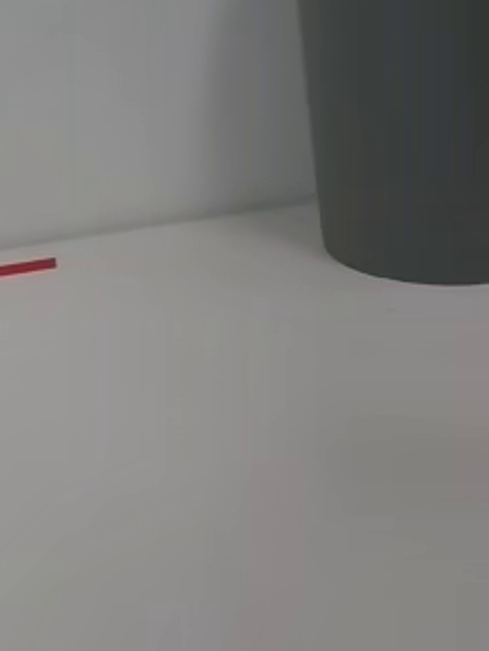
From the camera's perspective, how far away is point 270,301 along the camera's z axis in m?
0.52

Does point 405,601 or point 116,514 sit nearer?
point 405,601

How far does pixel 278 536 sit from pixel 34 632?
0.10 metres

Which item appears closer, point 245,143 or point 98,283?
point 98,283

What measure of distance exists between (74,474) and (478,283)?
26.7 cm

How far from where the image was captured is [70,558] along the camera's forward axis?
1.036 feet

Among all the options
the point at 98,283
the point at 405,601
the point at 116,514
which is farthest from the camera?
the point at 98,283

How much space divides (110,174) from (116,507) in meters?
0.33

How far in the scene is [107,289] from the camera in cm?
54.7

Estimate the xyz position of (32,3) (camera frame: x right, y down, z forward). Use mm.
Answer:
(-132, -197, 564)

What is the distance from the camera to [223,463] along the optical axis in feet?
1.21

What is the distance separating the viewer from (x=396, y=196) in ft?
1.66

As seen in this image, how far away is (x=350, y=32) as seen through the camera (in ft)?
1.57

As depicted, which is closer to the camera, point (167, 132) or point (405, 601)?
point (405, 601)

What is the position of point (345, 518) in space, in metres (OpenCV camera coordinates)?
(0.038, 0.073, 0.329)

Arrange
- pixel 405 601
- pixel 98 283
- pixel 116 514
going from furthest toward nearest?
pixel 98 283, pixel 116 514, pixel 405 601

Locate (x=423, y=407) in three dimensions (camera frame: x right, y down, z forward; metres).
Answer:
(0.080, 0.038, 0.403)

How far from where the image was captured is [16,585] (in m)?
0.30

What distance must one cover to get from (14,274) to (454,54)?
0.972 ft

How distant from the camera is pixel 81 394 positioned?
0.43 meters

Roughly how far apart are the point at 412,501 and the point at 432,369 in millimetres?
108

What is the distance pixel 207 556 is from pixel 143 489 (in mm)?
53

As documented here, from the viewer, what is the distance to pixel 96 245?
24.14 inches
